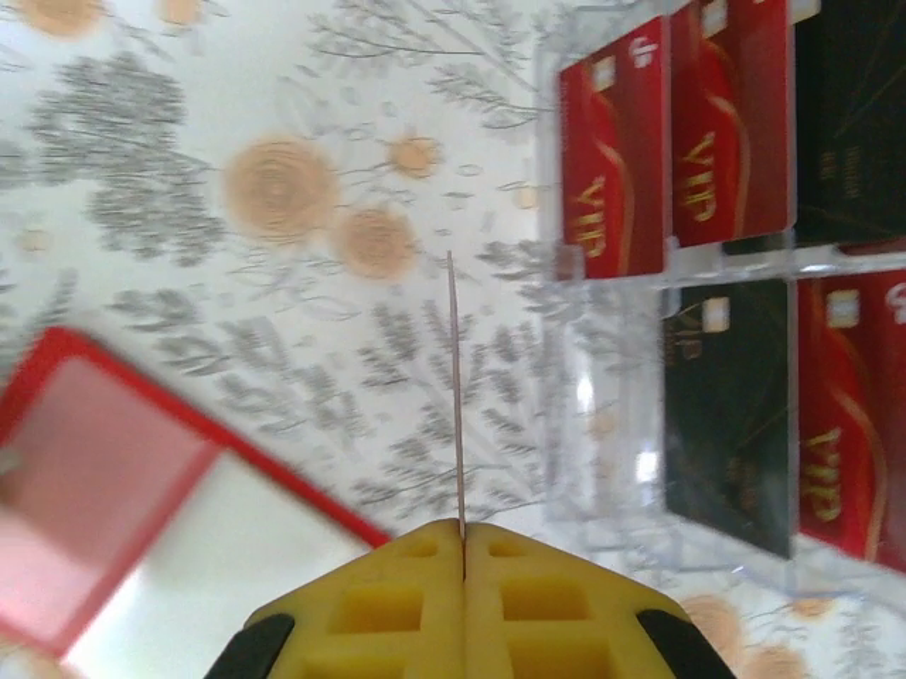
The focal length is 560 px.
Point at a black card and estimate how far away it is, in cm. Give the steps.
Location: (728, 477)
Edges: (724, 284), (730, 533)
Size in pixels = sqrt((730 - 724)^2 + (533 - 284)^2) = 249 px
Real size: about 8.4 cm
Distance from the camera = focal length * real size / size in pixels = 560 * 8.4 / 249 = 18.9 cm
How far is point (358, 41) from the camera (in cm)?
21.7
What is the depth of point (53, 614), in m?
0.207
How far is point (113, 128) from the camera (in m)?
0.207
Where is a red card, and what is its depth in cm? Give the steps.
Location: (615, 149)
Edges: (612, 45), (615, 277)
Size in pixels = sqrt((615 - 612)^2 + (277 - 45)^2) = 232 px
Real size: about 8.4 cm
Distance from the camera = focal length * real size / size in pixels = 560 * 8.4 / 232 = 20.3 cm
